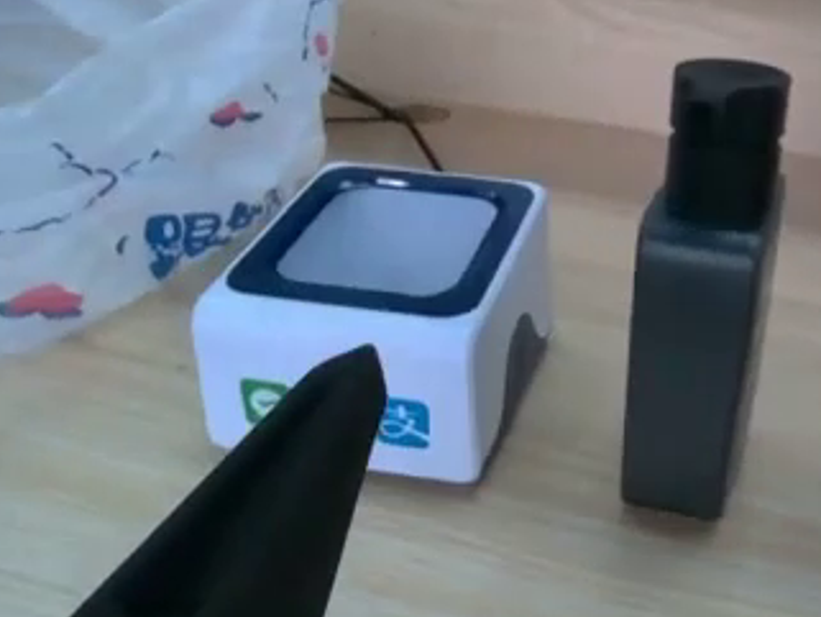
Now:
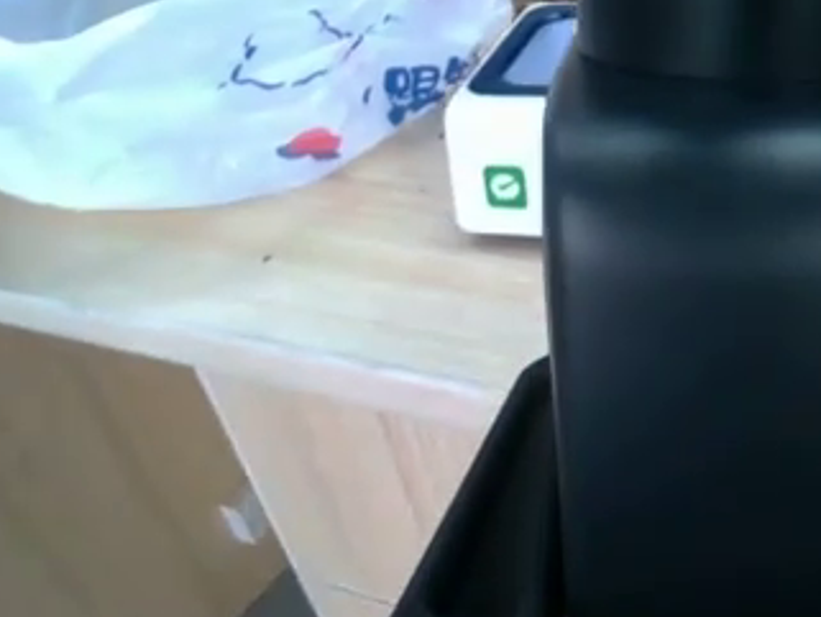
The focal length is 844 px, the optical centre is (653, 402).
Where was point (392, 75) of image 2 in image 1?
[157, 223]
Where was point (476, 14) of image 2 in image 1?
[276, 148]
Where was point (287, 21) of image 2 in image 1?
[15, 156]
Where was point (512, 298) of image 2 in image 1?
hidden
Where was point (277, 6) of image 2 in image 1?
[0, 139]
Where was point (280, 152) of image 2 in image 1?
out of view
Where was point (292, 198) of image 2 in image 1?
[8, 370]
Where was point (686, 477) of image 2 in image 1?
moved
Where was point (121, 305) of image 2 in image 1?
out of view
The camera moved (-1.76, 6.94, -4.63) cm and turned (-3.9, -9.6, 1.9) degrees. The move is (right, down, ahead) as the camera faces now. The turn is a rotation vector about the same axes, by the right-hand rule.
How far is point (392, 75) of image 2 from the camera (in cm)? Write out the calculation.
Match in image 1: (157, 223)
Lens distortion: small
With the camera's turn undone = (157, 223) rotated by (3.9, 9.6, -1.9) degrees = (320, 192)
Disparity in y = 192 - 75 = 117 px
Pixels from centre = 192 - 402 = -210 px
Depth = (focal length * move down - pixels from centre * move ahead) / disparity = (844 * 6.94 - (-210) * (-4.63)) / 117 = (5857.36 - 972.3) / 117 = 4885.06 / 117 = 41.8 cm
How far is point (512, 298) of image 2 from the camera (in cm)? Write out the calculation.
Match in image 1: hidden, so can't triangulate
Estimated depth ≈ 32.8 cm
